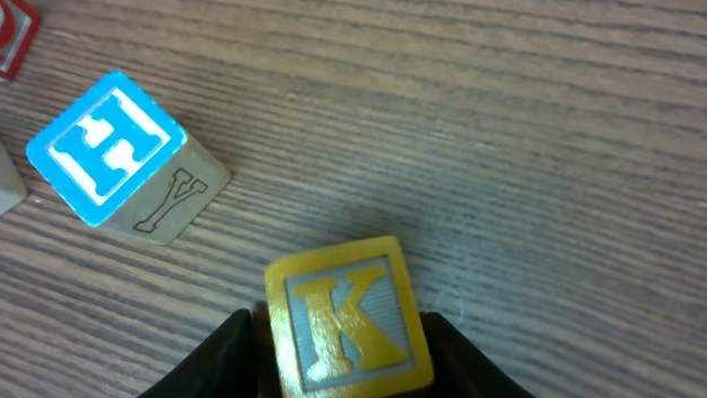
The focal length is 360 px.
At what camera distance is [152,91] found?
125mm

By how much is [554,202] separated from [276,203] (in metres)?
0.084

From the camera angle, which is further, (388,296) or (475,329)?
(475,329)

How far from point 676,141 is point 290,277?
12.2 centimetres

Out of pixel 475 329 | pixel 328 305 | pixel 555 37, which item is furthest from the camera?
pixel 555 37

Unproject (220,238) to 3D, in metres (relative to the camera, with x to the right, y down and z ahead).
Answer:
(-0.041, 0.012, 0.110)

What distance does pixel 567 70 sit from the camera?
0.392ft

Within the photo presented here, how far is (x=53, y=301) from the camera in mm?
107

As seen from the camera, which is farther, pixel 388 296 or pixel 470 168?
pixel 470 168

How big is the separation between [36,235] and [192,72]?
0.073 meters

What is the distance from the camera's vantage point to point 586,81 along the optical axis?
118 mm

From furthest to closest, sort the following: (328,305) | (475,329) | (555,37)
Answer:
(555,37) → (475,329) → (328,305)

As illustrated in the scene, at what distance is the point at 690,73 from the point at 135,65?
0.187 meters

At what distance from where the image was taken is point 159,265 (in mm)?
109

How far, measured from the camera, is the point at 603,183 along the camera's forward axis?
0.109m

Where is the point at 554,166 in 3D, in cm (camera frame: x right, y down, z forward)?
(6.1, -1.0, 11.1)

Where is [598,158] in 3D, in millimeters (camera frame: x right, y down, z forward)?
(75, -12, 111)

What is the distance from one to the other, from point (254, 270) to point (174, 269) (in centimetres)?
2.5

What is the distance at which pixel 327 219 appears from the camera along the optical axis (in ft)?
0.361

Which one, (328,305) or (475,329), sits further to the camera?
(475,329)

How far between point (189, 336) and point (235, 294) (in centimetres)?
1.7

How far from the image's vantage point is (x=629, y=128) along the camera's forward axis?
11.3 cm

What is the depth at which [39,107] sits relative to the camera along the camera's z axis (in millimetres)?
125
